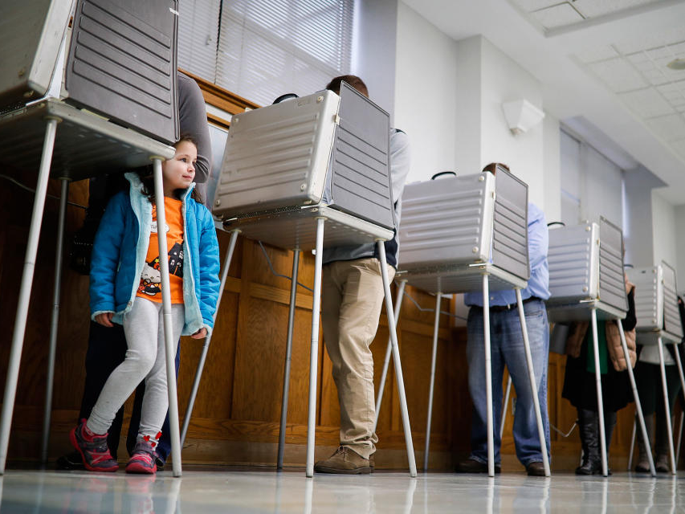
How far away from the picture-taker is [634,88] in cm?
537

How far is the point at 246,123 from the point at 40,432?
3.81 ft

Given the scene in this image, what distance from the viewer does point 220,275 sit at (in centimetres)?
257

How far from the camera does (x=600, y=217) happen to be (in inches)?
155

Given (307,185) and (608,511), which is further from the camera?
(307,185)

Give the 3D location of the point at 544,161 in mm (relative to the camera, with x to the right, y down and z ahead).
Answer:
(1595, -756, 5745)

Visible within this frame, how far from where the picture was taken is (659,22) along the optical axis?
439 cm

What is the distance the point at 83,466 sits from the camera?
6.07 ft

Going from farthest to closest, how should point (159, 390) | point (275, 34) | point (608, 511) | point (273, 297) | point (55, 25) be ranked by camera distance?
1. point (275, 34)
2. point (273, 297)
3. point (159, 390)
4. point (55, 25)
5. point (608, 511)

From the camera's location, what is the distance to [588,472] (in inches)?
150

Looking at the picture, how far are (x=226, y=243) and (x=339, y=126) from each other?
71 cm

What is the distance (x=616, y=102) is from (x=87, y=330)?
4568 mm

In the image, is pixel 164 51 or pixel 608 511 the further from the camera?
pixel 164 51

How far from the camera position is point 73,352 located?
224 centimetres

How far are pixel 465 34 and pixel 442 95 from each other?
0.46 metres

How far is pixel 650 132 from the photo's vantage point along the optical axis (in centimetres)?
602

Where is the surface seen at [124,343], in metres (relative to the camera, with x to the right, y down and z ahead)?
(-0.59, 0.24, 2.00)

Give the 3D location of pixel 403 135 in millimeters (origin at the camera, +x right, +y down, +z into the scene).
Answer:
(225, -449, 2695)

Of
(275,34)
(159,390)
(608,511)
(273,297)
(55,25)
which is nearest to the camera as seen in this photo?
(608,511)

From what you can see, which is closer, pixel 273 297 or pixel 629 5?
pixel 273 297

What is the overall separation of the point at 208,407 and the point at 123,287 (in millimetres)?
903

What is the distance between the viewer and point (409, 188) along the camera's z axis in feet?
10.7

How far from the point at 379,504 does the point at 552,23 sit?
13.2 feet
